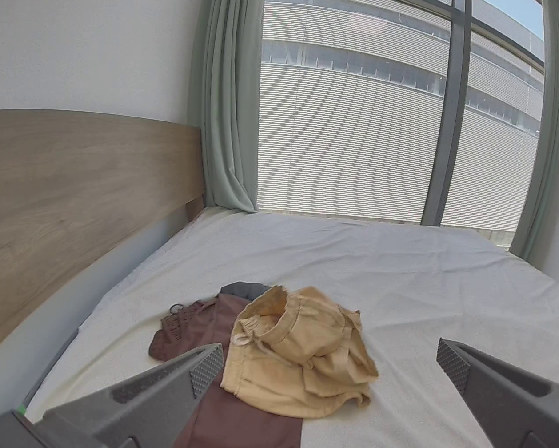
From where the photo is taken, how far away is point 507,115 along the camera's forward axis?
1.15 metres

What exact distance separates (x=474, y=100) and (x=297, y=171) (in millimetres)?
1410

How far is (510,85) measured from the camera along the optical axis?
1.08 m

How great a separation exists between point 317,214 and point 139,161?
1099mm

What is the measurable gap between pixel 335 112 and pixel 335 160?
30.9 centimetres

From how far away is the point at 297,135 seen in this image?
1.39 metres

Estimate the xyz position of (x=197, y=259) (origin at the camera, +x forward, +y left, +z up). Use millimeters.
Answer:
(808, 292, -123)

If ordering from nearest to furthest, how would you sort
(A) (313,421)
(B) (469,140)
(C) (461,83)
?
(A) (313,421), (C) (461,83), (B) (469,140)

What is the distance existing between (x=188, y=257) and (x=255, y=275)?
26.6 cm

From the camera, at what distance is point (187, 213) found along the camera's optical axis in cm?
128.1

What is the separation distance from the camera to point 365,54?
1.22 meters

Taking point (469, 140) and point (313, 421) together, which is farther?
point (469, 140)

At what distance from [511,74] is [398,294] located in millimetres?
2100

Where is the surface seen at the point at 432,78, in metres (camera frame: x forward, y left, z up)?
(1.243, -1.038, 1.064)

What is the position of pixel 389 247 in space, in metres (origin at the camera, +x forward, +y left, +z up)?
(1.020, -0.522, -0.113)

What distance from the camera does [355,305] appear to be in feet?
2.00

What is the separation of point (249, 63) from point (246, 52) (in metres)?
0.07

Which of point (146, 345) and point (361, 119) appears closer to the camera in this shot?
point (146, 345)

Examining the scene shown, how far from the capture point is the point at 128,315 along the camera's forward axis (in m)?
0.51

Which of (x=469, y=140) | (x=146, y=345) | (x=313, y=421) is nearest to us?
(x=313, y=421)

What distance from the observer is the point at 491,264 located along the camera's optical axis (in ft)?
2.79

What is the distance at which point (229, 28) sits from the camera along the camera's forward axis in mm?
1047

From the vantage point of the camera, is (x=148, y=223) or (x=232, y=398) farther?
(x=148, y=223)
